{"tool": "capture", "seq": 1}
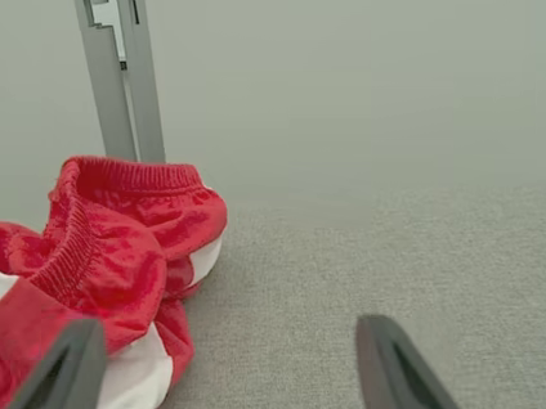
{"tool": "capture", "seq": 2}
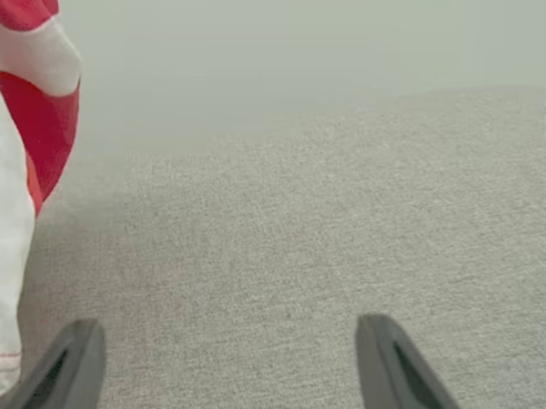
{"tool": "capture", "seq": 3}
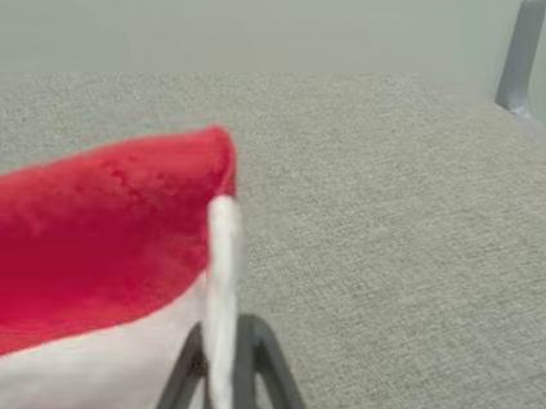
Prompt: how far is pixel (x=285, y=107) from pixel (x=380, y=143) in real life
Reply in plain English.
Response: About 0.055m, straight-line.

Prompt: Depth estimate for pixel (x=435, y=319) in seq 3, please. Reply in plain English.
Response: Approximately 0.215m.

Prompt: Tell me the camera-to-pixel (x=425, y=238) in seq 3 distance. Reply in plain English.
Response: Roughly 0.251m from the viewpoint.

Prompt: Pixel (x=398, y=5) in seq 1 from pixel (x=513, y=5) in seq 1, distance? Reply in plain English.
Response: Roughly 0.122m in a straight line.

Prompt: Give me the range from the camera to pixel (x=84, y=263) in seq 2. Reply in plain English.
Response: Looks like 0.320m.

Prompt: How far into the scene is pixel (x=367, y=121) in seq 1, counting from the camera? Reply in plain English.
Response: 0.790m, roughly.

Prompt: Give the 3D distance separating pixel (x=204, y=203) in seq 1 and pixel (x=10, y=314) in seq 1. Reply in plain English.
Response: roughly 0.135m

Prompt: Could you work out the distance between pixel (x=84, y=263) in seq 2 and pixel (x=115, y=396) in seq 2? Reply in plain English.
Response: 0.099m or so.

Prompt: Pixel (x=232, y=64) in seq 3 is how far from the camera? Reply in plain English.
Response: It's 0.387m away.

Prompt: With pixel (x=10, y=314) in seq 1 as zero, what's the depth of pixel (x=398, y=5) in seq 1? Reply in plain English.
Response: The gap is 0.517m.

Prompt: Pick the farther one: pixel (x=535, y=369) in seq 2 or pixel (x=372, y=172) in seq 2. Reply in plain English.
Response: Pixel (x=372, y=172) in seq 2 sits farther back.

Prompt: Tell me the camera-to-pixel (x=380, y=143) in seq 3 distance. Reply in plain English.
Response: Roughly 0.314m from the viewpoint.

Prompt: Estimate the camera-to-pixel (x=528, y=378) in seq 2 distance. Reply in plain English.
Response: Maybe 0.244m.

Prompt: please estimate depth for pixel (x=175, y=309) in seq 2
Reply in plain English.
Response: About 0.285m from the camera.

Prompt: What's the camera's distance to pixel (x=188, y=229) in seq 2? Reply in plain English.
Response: Roughly 0.347m.

